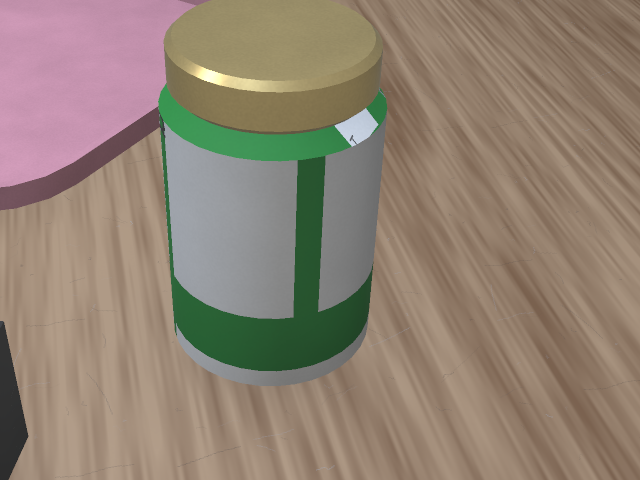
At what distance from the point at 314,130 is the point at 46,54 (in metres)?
0.263

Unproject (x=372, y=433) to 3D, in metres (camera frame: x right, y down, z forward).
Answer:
(0.015, 0.057, 0.283)

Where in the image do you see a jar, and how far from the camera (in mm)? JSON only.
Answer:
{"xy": [272, 184], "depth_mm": 245}

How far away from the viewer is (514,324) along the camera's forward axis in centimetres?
32.4

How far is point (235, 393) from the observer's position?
29.4 cm

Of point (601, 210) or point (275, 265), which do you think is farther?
point (601, 210)

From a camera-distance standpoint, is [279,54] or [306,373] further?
[306,373]

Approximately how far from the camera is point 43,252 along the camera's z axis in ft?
1.134

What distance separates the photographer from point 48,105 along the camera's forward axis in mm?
424

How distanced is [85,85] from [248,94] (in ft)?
0.748

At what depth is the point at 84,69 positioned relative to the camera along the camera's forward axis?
452 millimetres

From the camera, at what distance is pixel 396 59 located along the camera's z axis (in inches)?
18.87

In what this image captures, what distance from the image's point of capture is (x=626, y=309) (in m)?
0.333

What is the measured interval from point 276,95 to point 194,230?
0.165 ft

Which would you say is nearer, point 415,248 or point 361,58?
point 361,58

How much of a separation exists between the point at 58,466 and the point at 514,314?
0.512 feet

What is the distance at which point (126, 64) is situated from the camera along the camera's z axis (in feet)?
1.501

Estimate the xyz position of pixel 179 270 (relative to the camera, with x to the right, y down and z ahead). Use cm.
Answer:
(-4.1, 0.9, 28.0)
